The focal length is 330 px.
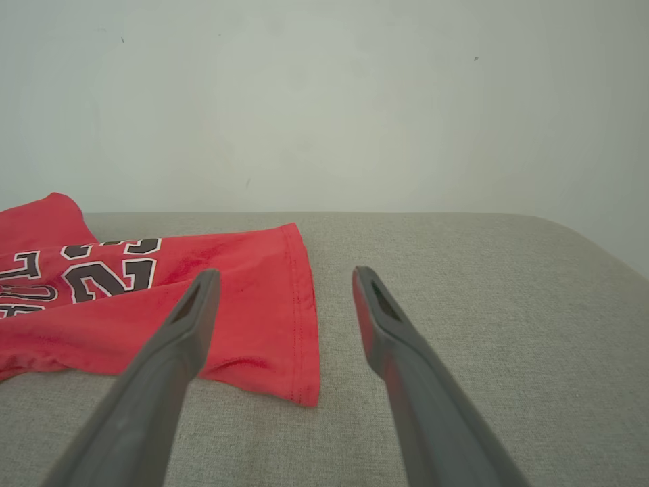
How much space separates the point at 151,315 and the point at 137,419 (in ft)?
0.642

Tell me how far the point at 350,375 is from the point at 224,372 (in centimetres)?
8.5

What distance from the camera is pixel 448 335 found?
25.5 cm

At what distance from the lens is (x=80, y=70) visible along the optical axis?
1.802ft

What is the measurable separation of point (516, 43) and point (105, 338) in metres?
0.673

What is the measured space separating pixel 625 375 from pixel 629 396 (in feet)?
0.063

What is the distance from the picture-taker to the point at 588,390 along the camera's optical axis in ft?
0.719

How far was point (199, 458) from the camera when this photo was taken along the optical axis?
0.555 ft

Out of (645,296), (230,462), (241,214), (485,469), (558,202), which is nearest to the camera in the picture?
(485,469)

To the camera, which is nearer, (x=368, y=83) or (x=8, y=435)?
(x=8, y=435)

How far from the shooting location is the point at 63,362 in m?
0.204

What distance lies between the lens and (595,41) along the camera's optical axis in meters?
0.541

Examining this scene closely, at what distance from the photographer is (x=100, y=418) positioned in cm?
5.5

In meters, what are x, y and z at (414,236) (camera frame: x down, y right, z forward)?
(-0.008, 0.108, 0.408)

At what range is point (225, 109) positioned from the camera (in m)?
0.580

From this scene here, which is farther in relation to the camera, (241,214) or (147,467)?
(241,214)

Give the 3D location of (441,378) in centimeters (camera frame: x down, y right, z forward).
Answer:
(2.9, 2.5, 7.0)

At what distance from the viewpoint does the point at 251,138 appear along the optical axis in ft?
1.968

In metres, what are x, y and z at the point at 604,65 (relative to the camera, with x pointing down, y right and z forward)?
(-0.281, 0.442, 0.554)

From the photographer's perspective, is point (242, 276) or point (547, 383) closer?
point (547, 383)

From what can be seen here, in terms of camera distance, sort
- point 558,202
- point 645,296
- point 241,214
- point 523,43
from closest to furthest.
point 645,296
point 241,214
point 523,43
point 558,202

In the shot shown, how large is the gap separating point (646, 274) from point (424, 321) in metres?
0.727

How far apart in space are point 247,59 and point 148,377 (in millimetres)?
594
